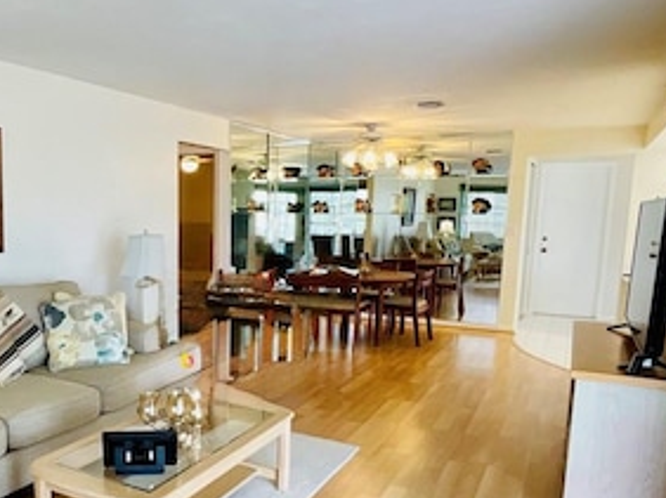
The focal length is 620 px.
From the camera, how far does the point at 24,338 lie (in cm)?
317

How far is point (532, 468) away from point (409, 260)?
4.53m

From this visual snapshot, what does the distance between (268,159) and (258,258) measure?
153cm

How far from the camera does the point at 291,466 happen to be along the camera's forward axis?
3233 mm

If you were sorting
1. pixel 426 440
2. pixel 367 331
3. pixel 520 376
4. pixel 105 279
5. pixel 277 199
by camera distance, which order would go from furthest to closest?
pixel 277 199 > pixel 367 331 > pixel 520 376 > pixel 105 279 > pixel 426 440

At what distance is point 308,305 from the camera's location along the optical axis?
637cm

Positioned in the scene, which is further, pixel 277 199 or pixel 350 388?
pixel 277 199

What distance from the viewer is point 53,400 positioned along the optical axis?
270 centimetres

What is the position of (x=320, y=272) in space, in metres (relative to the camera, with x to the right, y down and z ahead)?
(-0.21, 0.29, 6.98)

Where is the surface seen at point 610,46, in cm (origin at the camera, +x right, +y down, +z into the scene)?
(145, -108, 392)

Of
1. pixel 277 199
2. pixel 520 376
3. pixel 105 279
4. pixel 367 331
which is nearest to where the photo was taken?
pixel 105 279

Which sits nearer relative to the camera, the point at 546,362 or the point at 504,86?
the point at 504,86

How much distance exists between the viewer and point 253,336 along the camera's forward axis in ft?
18.6

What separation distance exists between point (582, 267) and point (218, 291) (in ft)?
14.1

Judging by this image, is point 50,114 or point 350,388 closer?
point 50,114

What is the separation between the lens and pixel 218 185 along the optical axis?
6.61 metres

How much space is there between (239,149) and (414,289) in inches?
121

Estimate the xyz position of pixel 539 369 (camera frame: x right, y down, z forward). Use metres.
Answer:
(1.73, 1.10, 5.82)

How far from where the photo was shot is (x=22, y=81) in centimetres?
383

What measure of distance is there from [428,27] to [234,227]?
188 inches

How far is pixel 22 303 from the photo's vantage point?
3368 millimetres

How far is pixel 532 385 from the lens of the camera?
526 cm

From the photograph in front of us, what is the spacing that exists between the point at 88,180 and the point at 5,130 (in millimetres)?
818
